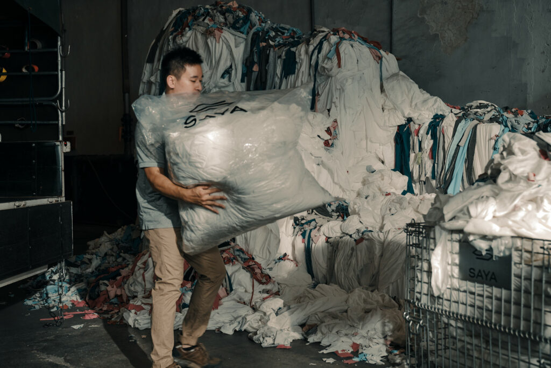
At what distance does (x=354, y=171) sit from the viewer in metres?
4.70

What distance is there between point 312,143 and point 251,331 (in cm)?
210

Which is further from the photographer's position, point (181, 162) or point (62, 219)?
point (62, 219)

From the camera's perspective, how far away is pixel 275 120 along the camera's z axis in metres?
2.14

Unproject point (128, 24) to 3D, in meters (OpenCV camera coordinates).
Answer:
(-2.73, -2.96, 9.13)

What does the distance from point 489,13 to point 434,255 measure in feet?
16.7

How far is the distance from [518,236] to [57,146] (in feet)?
9.49

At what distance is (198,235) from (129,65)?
7.77 m

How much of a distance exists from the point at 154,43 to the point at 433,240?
4.51m

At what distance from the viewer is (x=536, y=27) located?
18.2 feet

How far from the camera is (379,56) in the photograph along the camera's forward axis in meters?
5.05

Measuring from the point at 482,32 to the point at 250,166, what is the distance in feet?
16.1

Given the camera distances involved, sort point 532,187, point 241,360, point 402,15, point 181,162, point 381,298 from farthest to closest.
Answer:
point 402,15 → point 381,298 → point 241,360 → point 181,162 → point 532,187

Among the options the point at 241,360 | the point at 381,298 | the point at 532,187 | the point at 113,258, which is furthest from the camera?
the point at 113,258

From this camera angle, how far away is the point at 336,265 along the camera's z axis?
3771 millimetres

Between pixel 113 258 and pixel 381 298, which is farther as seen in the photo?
pixel 113 258

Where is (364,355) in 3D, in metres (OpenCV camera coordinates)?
(0.48, 0.93, 2.65)

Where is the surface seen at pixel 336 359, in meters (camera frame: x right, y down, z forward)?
(0.33, 0.94, 2.63)

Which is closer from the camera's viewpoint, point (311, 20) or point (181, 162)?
point (181, 162)

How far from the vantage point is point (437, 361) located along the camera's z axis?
1.98 m

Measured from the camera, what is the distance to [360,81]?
15.7 feet

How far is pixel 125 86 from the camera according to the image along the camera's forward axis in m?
9.10

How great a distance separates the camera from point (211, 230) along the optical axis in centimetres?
217
